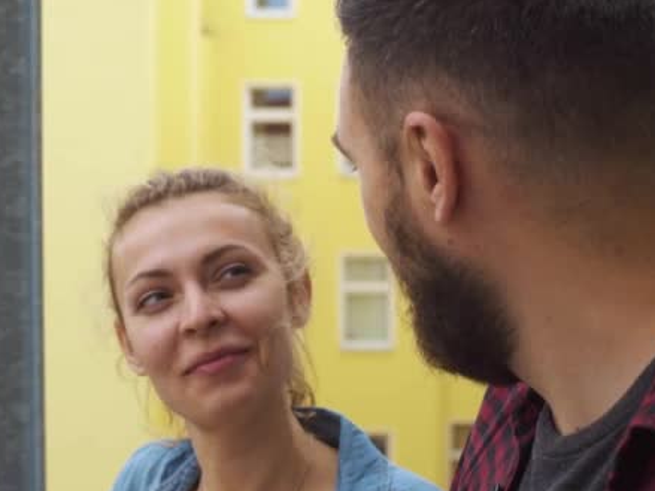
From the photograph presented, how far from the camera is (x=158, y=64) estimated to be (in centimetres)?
766

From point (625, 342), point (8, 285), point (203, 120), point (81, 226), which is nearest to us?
point (625, 342)

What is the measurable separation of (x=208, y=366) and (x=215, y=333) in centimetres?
3

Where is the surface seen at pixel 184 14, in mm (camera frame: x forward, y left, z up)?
(8044, 883, 1425)

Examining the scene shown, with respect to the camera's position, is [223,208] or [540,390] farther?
[223,208]

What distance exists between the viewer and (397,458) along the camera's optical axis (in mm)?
9561

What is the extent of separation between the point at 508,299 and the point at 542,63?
0.44 ft

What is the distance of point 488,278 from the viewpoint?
28.9 inches

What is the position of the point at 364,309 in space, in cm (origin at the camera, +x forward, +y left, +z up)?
(931, -27, -46)

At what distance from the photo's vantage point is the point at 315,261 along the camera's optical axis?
123 cm

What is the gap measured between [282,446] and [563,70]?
1.53ft

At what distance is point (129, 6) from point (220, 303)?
6151 millimetres

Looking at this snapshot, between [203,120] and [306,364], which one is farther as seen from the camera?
[203,120]

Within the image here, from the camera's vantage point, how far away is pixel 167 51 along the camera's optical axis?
315 inches

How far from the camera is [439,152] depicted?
28.4 inches

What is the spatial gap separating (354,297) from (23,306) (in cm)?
823

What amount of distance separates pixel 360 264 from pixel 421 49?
8362mm

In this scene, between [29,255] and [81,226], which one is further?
[81,226]

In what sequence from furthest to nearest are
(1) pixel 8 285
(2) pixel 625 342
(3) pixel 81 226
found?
(3) pixel 81 226 → (1) pixel 8 285 → (2) pixel 625 342

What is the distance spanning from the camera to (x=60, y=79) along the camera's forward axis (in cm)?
665

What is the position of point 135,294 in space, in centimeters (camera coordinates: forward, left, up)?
(107, 16, -4)

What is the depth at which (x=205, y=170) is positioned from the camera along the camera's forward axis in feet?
3.83

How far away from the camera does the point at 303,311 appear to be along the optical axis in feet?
3.69
